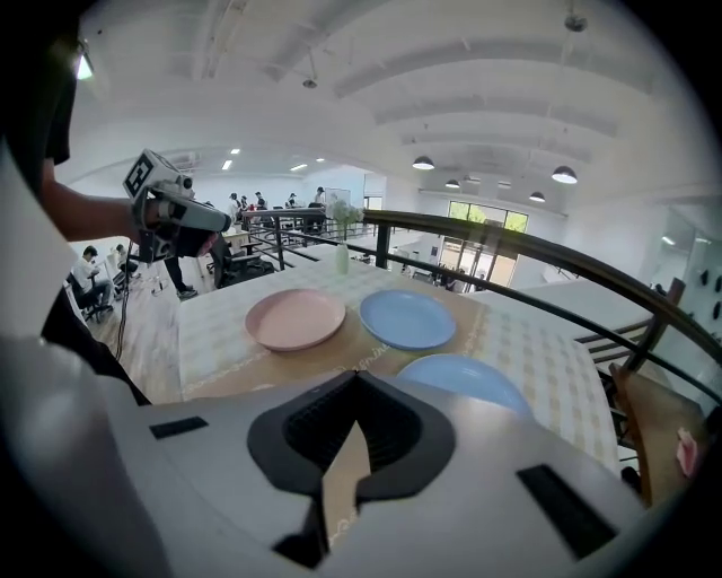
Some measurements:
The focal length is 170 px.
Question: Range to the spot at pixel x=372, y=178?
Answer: 501.9 cm

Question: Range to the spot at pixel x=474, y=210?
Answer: 493.4 cm

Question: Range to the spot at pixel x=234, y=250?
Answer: 181.0 cm

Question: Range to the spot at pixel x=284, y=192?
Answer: 464.0 cm

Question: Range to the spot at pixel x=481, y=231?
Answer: 55.3 cm

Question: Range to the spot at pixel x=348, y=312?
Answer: 47.8 cm

